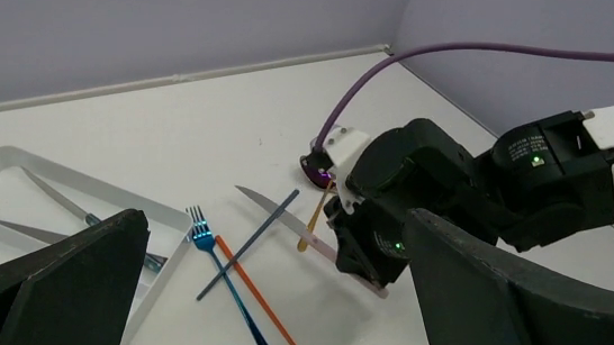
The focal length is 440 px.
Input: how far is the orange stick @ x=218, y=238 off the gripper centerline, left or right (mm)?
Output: left 82 millimeters
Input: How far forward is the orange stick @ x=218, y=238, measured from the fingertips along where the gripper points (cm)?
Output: ~19.2 centimeters
